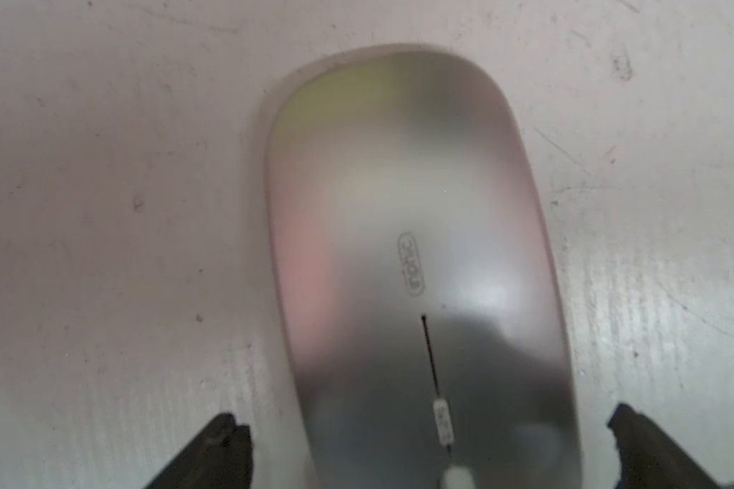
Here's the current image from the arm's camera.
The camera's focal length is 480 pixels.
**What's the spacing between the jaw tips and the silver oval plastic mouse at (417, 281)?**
3.1 cm

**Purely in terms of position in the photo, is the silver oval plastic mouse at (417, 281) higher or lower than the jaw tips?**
higher

